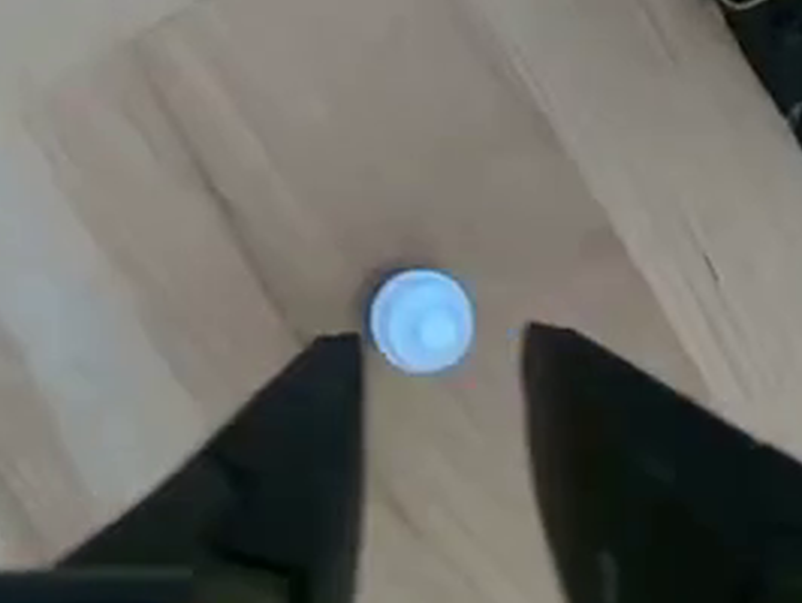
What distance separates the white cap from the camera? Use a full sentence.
From the look of it, the white cap is 6.3 inches from the camera.
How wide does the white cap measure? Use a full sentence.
The white cap has a width of 0.7 inches.
